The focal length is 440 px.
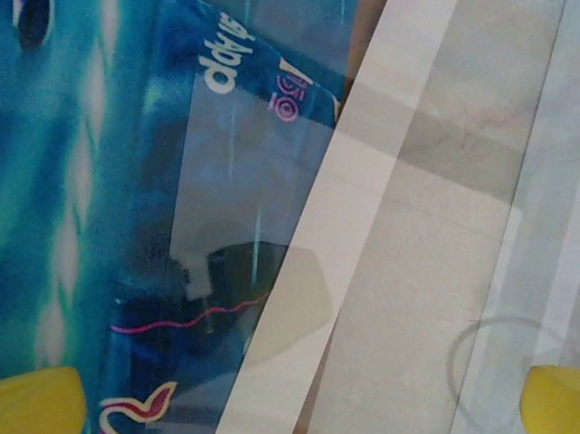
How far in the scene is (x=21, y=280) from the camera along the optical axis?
0.094 m

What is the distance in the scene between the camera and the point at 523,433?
0.525 ft

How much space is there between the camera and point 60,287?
0.322ft

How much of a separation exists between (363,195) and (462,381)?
0.318 feet

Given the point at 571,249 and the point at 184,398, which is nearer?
the point at 184,398

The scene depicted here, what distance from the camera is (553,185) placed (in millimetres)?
172

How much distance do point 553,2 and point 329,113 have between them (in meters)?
0.128

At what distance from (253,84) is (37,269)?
6.8cm

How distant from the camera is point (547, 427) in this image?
0.083 meters

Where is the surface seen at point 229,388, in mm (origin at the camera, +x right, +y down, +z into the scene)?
(-17, 48, 122)

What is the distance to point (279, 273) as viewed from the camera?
12.6 centimetres

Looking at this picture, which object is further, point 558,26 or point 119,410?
point 558,26

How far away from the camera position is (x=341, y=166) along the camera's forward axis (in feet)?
0.438

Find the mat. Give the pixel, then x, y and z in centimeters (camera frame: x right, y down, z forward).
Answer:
[383, 179], at (3.1, -1.3, 14.5)

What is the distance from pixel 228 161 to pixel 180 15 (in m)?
0.036

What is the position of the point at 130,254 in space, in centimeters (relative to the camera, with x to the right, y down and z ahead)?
(-3.8, 0.9, 10.5)

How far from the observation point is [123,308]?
0.105m

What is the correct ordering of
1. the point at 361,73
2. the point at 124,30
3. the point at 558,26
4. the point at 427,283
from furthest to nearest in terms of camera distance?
the point at 558,26, the point at 427,283, the point at 361,73, the point at 124,30
